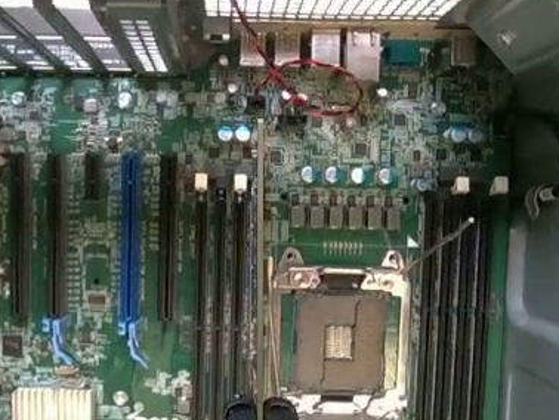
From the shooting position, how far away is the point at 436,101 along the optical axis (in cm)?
33.3

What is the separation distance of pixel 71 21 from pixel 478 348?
0.868 feet

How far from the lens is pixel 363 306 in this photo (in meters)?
0.33

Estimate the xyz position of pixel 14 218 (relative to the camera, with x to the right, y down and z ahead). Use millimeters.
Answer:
(-145, 4, 304)

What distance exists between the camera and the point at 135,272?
31.2 centimetres

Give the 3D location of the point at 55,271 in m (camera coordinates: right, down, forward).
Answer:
(-0.122, 0.033, 0.305)

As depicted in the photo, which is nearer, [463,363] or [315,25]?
[315,25]

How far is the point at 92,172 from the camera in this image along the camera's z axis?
30.7 cm

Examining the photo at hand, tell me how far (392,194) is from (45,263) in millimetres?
196

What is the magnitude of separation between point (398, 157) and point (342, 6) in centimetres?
9.3

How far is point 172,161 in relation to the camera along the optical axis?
12.35 inches

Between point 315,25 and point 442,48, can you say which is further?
point 442,48

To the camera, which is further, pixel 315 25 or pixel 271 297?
pixel 271 297

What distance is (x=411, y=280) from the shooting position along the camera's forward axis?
1.085 ft

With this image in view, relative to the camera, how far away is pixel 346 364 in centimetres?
32.5

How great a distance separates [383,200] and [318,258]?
4.8cm

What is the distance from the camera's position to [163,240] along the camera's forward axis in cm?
31.5

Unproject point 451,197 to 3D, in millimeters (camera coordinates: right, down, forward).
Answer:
(91, -6, 324)

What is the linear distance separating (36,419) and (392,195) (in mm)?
232

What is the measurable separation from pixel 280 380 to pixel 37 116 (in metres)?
0.20

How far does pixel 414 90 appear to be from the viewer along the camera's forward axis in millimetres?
332
